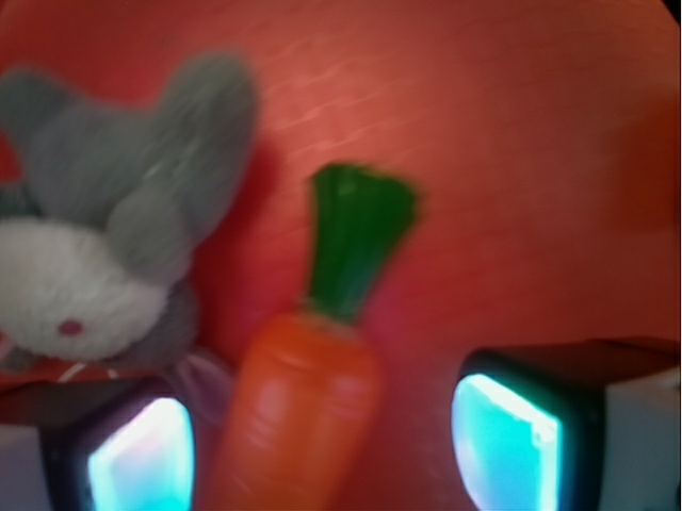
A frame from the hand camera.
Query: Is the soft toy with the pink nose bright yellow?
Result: No, it's grey and white.
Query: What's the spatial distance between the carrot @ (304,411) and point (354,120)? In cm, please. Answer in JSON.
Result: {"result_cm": 7.4}
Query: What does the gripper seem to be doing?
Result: It seems to be reaching with open jaws to pick up the toy carrot.
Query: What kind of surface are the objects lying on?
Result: They are lying on a red surface with a faint texture.
